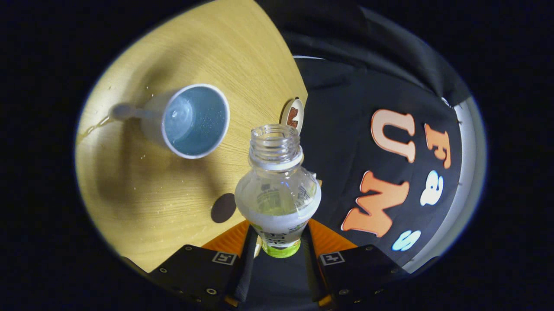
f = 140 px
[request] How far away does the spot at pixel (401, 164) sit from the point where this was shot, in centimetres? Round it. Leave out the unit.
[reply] 51
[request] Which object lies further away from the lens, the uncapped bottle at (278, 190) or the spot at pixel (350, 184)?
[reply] spot at pixel (350, 184)
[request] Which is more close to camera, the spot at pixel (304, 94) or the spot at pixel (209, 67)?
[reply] spot at pixel (209, 67)
